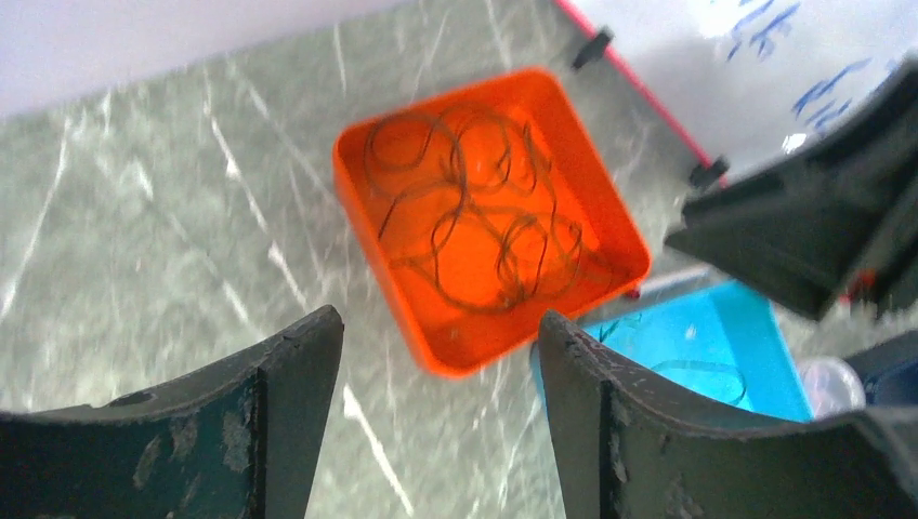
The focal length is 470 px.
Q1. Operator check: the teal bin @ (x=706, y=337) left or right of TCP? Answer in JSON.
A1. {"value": "right"}

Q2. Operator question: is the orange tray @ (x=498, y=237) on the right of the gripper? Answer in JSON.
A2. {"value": true}

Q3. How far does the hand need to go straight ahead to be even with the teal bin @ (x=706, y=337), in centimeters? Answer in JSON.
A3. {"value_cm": 12.5}

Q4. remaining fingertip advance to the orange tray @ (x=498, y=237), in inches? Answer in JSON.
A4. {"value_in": 6.9}

